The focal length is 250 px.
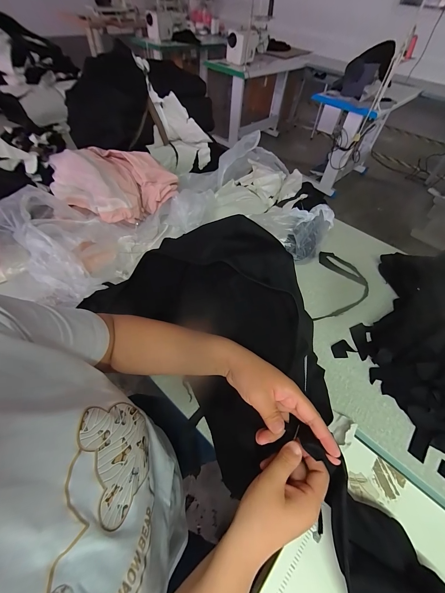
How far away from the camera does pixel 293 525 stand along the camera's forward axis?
245mm

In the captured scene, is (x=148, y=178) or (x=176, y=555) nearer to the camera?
(x=176, y=555)

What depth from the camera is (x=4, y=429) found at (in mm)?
191

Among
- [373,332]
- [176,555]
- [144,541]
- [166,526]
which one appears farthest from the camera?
[373,332]

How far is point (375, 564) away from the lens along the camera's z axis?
32.2 centimetres

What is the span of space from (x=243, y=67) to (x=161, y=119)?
1.838 m

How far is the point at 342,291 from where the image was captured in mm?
674

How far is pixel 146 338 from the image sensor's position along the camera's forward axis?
0.365 meters

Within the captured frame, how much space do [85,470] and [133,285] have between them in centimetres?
32.7

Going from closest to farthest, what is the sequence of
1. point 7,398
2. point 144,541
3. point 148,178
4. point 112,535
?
point 7,398 → point 112,535 → point 144,541 → point 148,178

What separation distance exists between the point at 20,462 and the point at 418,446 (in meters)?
0.598

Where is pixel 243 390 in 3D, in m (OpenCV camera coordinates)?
(0.027, 0.117, 0.308)

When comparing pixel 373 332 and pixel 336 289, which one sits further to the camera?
pixel 336 289

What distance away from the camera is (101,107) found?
0.760 meters

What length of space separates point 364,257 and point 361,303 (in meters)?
0.193

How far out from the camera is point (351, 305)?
645 mm

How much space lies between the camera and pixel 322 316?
0.622 m

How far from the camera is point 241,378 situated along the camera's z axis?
12.23 inches

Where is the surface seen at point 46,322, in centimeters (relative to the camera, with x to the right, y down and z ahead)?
(-20.0, 3.0, 28.0)

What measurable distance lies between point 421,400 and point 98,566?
56.1 centimetres

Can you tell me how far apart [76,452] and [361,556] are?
39.4 centimetres

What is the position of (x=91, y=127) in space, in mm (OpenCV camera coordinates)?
(-413, -533, 777)

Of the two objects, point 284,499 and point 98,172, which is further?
point 98,172
